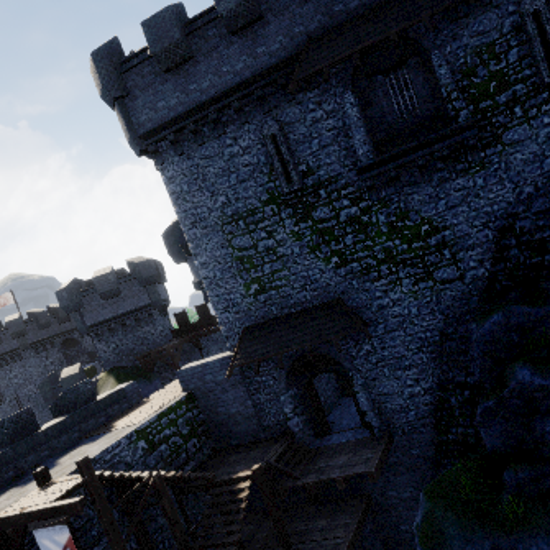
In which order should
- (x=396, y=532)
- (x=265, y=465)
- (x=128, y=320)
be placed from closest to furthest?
(x=265, y=465) → (x=396, y=532) → (x=128, y=320)

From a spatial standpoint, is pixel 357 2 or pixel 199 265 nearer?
pixel 357 2

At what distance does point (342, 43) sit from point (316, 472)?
1470cm

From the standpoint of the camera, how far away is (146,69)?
20852mm

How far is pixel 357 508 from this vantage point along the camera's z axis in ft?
64.2

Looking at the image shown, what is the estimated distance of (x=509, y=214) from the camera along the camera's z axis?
16.8 m

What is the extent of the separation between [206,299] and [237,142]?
11762mm

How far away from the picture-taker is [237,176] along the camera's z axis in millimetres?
20523

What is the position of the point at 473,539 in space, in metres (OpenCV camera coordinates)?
(5.58, 7.42, 13.90)

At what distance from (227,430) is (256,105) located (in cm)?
1324

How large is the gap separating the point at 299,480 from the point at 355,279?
7519 mm

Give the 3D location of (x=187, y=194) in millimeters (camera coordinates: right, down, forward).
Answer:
(-3365, -3146, 21509)

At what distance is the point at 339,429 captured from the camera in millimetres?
22028

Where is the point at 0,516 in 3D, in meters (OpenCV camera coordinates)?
(-6.59, 5.89, 13.18)

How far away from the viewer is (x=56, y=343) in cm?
5661

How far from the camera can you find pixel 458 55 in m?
16.7

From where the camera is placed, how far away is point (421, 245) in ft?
59.5

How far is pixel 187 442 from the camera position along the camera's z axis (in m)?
21.5

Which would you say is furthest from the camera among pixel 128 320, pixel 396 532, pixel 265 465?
pixel 128 320

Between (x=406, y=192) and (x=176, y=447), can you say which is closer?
(x=406, y=192)

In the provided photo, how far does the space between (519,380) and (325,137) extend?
1050 cm

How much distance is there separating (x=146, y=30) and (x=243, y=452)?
16.4 metres
